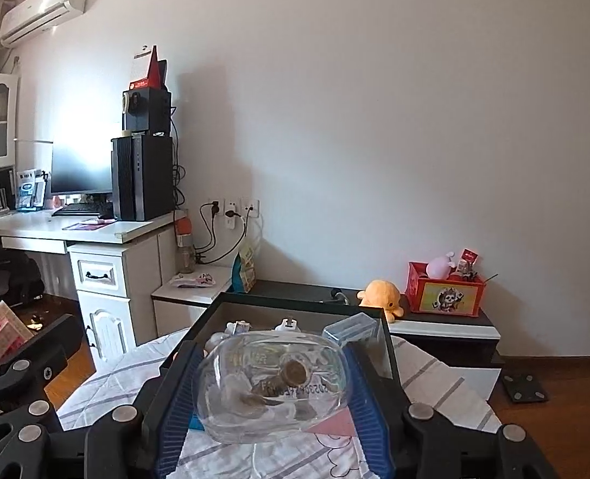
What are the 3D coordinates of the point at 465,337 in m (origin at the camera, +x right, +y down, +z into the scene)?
(0.673, 0.367, 1.146)

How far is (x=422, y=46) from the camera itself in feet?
4.238

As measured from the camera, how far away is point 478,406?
0.359m

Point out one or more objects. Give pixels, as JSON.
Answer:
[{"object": "clear bottle", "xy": [272, 390]}]

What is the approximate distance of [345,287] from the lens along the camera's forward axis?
1.569 metres

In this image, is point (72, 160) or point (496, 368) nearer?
point (496, 368)

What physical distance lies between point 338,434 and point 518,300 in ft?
5.252

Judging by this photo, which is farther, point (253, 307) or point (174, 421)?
point (253, 307)

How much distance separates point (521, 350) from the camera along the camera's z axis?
1.503 metres

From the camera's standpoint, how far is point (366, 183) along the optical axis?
57.52 inches

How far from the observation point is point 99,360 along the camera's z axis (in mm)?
1262

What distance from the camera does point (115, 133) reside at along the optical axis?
4.501 ft

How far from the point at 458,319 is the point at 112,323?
1.443m

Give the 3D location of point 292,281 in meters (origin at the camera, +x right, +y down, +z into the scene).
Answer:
(-0.010, 0.200, 1.599)

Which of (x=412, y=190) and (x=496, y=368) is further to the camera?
(x=412, y=190)

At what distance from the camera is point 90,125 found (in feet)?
5.201

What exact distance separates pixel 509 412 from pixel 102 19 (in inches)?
119.40

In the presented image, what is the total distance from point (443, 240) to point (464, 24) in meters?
1.085
